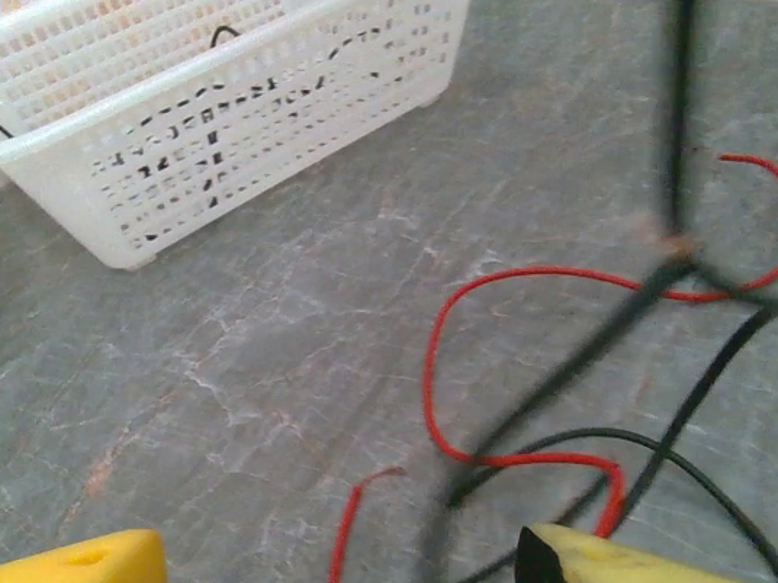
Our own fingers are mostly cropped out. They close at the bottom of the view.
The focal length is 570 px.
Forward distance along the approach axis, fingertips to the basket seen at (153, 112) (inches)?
8.8
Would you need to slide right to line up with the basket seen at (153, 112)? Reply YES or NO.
NO
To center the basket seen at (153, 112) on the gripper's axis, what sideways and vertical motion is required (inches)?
3.4 left and 2.1 up
